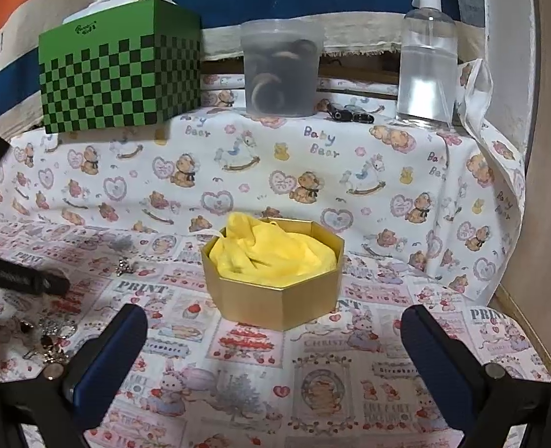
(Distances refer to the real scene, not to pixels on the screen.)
point (403, 158) ↔ point (445, 76) distance ... 121 mm.
camera range to point (445, 76) ... 273 mm.
distance camera to point (153, 194) ... 326 mm.
closer to camera (point (57, 113) vs point (63, 358)) ... Point (63, 358).
